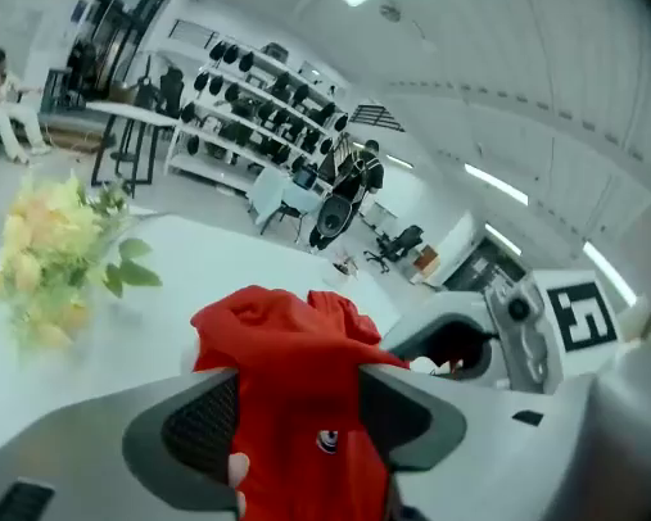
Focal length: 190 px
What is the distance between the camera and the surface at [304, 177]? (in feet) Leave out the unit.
7.0
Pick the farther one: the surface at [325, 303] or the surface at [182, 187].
surface at [182, 187]
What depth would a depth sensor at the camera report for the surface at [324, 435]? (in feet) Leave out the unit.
0.5
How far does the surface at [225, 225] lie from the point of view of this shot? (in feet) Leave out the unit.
6.2
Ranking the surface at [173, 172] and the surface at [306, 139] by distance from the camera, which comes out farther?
surface at [306, 139]
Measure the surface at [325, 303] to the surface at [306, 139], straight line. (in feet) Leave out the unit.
9.5
